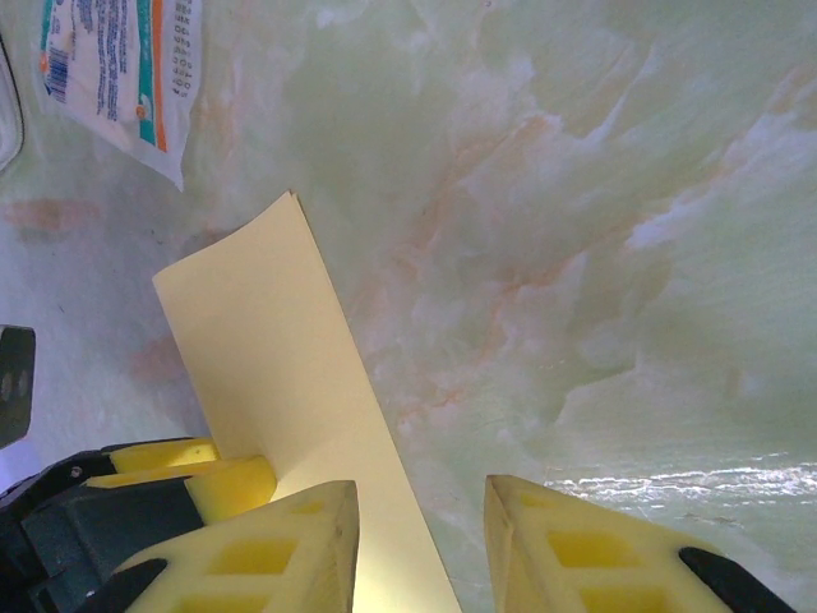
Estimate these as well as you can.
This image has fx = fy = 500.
(1) gripper has to go right for the printed packet near [118, 60]?
Solution: No.
(2) Hey, is the yellow paper sheet near [250, 305] within 5 cm of your fingertips right now?
Solution: No.
(3) Give me the range from the camera to the printed packet near [118, 60]. In centimetres, please. Use a full sentence.
Solution: The camera sees the printed packet near [118, 60] at a depth of 21.2 cm.
(4) According to the camera on the gripper, do we move up or down to point at the printed packet near [118, 60]? Use a full sentence.
Solution: To point straight at the printed packet near [118, 60], the robot's hand shifts in its camera picture up.
